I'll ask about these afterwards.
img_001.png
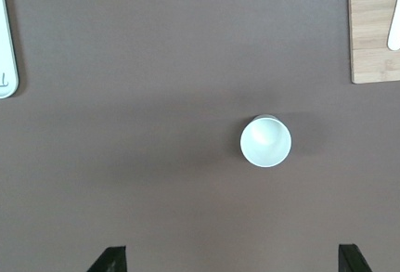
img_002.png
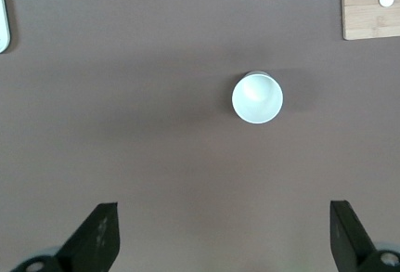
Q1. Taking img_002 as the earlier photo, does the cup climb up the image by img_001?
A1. no

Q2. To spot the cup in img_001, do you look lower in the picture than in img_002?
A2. yes

